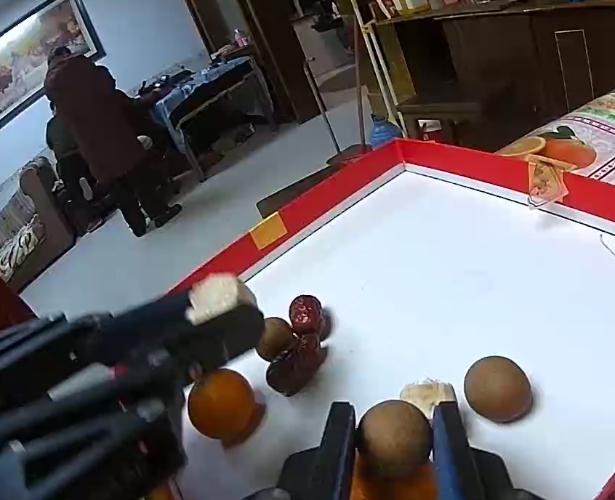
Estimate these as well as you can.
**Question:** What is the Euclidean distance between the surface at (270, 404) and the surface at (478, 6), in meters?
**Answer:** 1.60

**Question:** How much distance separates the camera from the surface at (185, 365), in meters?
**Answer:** 0.13

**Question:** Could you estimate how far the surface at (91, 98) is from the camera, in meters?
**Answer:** 2.51

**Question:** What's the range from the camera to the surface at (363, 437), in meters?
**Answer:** 0.11

